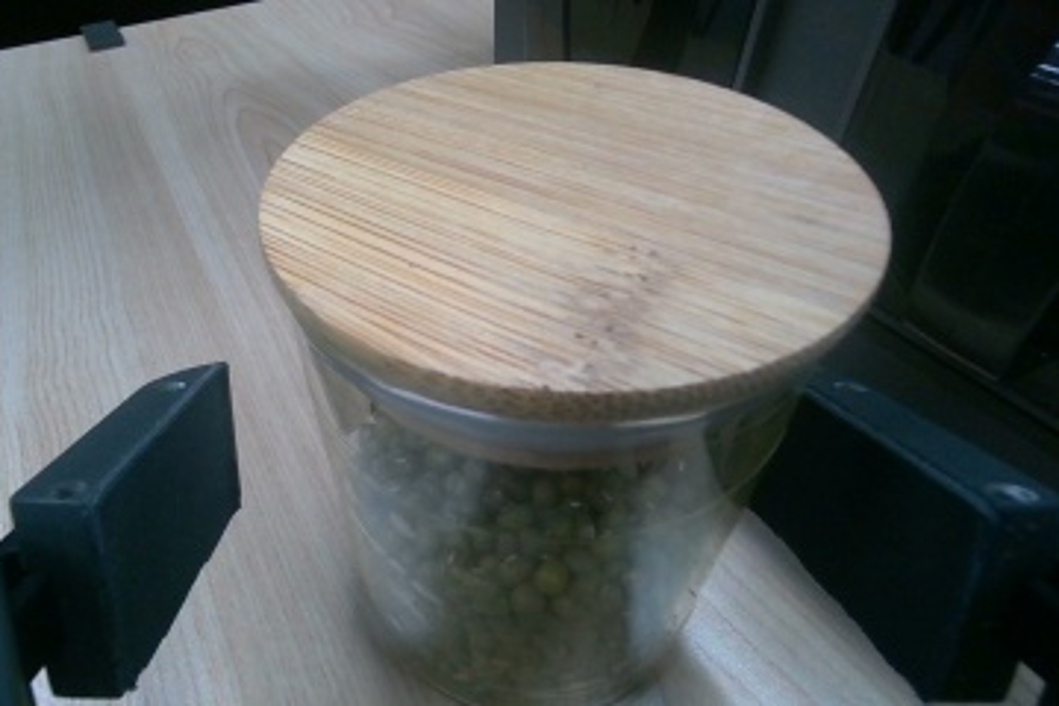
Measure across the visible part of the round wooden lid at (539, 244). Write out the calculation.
Physical size ≈ 8.8 cm
Edges: (263, 244), (886, 244)
Apparent size = 886 - 263 = 623 px
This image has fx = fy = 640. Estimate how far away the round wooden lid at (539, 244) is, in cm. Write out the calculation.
Distance = focal length × physical size / apparent size = 640 × 8.8 / 623 = 9.0 cm
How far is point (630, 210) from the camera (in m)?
0.097
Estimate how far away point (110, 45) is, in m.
0.454
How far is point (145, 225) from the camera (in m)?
0.290
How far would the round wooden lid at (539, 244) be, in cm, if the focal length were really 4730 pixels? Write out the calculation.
Distance = focal length × physical size / apparent size = 4730 × 8.8 / 623 = 66.8 cm
